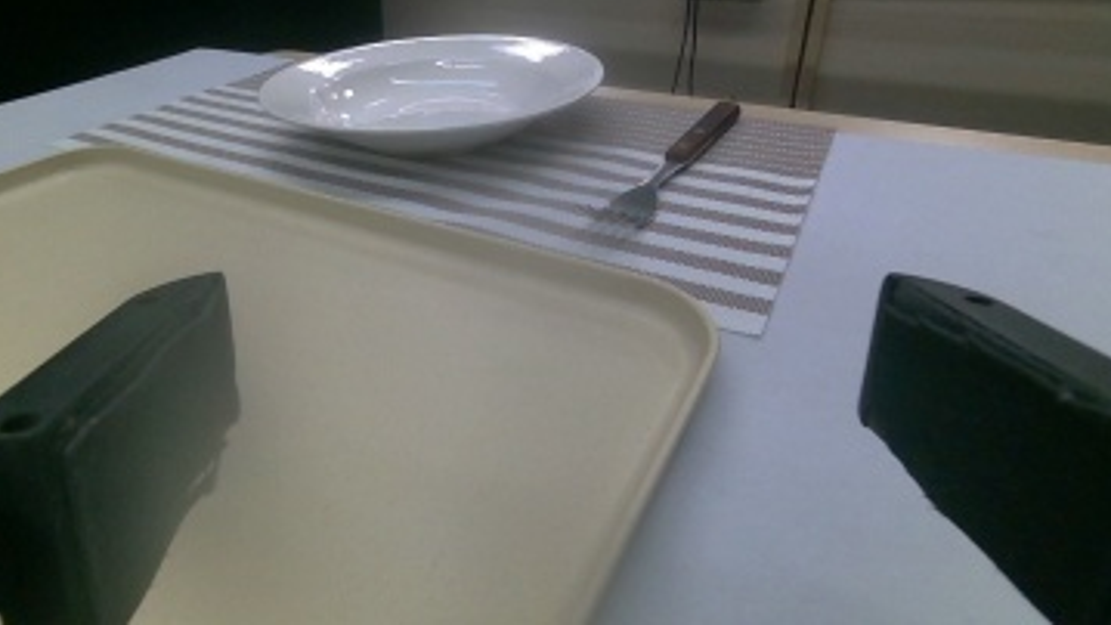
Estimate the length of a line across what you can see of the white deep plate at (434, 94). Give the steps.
Actual size: about 19.2 cm
Opposite edges: (264, 107), (598, 83)
Size in pixels = sqrt((598 - 264)^2 + (107 - 83)^2) = 335 px
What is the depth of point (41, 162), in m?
0.379
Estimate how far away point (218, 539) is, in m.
0.166
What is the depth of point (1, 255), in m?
0.303
